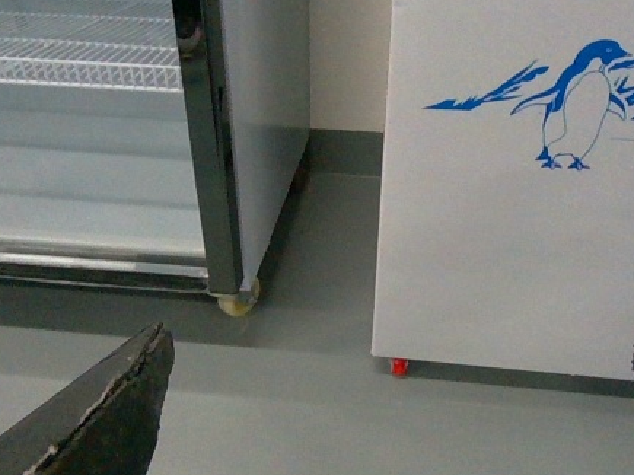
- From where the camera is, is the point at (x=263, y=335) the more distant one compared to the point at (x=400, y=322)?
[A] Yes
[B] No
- A
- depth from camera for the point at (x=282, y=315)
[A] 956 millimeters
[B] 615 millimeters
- A
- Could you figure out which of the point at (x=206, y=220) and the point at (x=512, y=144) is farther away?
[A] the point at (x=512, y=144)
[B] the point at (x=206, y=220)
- B
